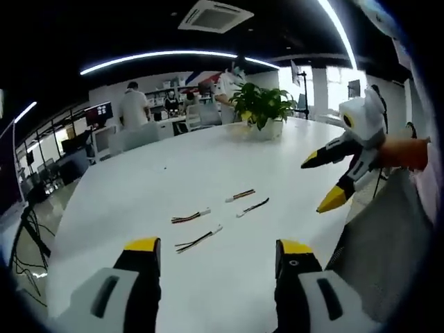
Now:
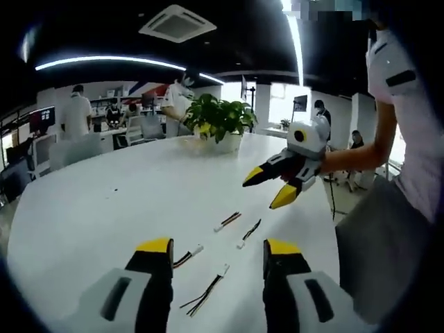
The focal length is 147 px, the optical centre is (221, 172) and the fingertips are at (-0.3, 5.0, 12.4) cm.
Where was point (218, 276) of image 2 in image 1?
[210, 232]
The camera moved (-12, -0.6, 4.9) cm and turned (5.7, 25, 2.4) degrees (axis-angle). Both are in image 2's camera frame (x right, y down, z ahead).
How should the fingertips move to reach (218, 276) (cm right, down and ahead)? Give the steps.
In image 1: (210, 232)
Lens distortion: significant, but it mostly cancels in the depth
Without the rotation = (210, 232) rotated by (-5.7, -25, -2.4) degrees = (140, 262)
Disparity in x = 140 - 218 = -78 px
Pixels from centre = 140 - 221 = -81 px
Depth = (focal length × move right - pixels from centre × move ahead) / disparity = (147 × (-12) - (-81) × 4.9) / (-78) = (-1764 - (-396.9)) / (-78) = -1367.1 / (-78) = 17.5 cm
Right of the camera ≈ -0.5 cm
Down from the camera ≈ 15.3 cm
Offset = (right, down, depth) - fingertips = (-0.5, 15.3, 17.5) - (-0.3, 5.0, 12.4) = (-0.2, 10.3, 5.1) cm
If I closed now, would that point be between the fingertips? no
